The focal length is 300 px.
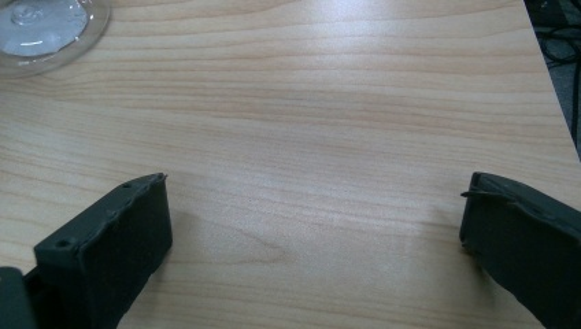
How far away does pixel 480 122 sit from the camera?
4.83 inches

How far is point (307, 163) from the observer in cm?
11.5

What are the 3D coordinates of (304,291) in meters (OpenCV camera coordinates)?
(0.005, 0.041, 0.095)

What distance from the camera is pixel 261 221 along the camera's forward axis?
0.105m

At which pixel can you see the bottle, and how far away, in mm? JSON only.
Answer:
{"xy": [47, 30], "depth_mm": 141}

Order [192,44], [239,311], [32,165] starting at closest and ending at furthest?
[239,311]
[32,165]
[192,44]

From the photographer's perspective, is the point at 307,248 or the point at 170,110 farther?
the point at 170,110

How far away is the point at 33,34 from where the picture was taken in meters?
0.139

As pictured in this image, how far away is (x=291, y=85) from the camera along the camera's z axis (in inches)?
5.16

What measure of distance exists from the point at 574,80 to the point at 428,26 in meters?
1.195

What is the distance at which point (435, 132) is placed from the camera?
0.121 metres

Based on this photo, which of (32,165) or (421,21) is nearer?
(32,165)

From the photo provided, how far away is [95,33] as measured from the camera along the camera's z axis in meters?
0.142

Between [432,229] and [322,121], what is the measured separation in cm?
5.8

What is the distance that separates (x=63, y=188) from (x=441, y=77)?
16.1 cm

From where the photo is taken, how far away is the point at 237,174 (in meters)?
0.112

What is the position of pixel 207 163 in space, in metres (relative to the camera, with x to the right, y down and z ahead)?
(-0.032, 0.000, 0.114)
